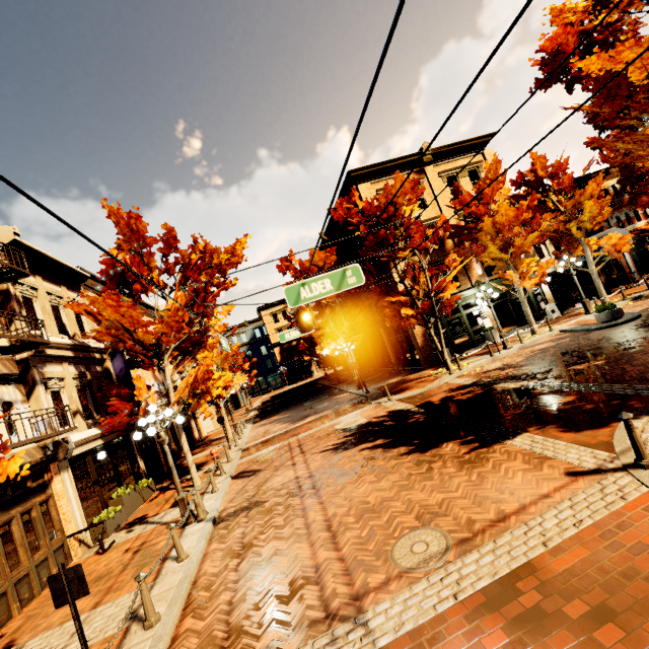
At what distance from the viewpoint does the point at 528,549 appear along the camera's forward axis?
175 inches

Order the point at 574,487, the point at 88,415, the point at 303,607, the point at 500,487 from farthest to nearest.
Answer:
the point at 88,415, the point at 500,487, the point at 574,487, the point at 303,607

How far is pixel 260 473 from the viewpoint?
12547 millimetres

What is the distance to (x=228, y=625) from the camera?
16.9ft

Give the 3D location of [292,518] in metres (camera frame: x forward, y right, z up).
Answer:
(7.87, -0.77, -4.71)

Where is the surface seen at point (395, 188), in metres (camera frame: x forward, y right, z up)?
(15.65, 3.45, 6.58)

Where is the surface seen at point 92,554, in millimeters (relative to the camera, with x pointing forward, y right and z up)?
(10125, -7230, -7167)

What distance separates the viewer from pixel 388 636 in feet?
12.9

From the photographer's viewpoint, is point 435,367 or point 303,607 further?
point 435,367

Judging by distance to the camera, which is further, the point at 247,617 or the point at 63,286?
the point at 63,286

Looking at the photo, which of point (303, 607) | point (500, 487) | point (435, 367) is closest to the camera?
point (303, 607)

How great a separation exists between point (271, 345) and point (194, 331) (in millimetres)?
36108

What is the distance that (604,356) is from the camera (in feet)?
36.4

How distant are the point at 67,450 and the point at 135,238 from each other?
8.17m

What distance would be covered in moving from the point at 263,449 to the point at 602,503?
45.9ft

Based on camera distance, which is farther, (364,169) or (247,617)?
(364,169)

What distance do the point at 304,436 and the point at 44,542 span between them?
9.61 m

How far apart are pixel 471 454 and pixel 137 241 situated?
14.1m

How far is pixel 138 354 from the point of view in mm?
13922

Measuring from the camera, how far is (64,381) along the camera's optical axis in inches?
500

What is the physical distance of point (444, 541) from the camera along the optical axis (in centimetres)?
518

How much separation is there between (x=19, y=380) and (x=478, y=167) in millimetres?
28329

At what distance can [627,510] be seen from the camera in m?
4.46
